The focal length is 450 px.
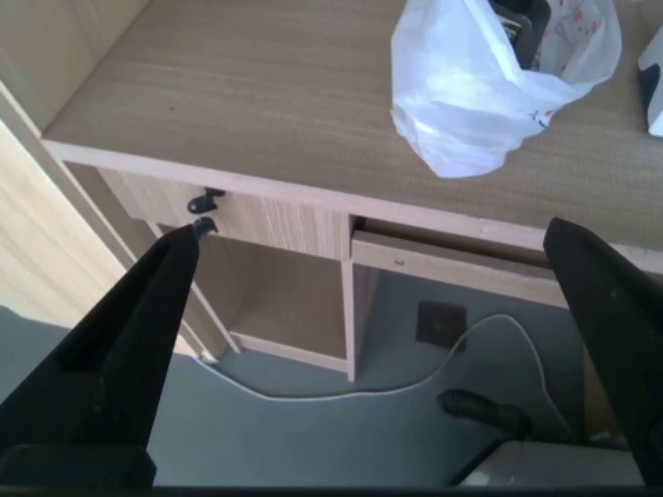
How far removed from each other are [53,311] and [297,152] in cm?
81.6

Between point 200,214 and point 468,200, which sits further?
point 200,214

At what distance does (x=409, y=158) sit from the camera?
0.421 m

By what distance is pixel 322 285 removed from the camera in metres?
1.001

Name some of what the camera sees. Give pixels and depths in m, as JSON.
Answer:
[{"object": "bag", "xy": [492, 76], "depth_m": 0.316}]

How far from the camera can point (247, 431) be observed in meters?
0.966

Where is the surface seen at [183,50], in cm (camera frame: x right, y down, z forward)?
(-17.2, -22.9, 51.7)

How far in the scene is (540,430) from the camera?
0.934 m

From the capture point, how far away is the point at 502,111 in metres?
0.338

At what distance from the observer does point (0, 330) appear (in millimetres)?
1173

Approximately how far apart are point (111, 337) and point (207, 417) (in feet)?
3.247

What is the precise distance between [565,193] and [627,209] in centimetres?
5.2

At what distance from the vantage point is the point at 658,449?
0.084 m

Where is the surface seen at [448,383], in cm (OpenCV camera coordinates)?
(26.0, 30.2, 99.6)

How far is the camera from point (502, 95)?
32.3 centimetres

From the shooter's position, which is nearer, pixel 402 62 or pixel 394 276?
pixel 402 62

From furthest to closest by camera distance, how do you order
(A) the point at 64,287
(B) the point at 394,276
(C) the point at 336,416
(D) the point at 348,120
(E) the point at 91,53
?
(B) the point at 394,276 → (C) the point at 336,416 → (A) the point at 64,287 → (E) the point at 91,53 → (D) the point at 348,120

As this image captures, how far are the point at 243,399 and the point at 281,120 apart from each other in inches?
29.04
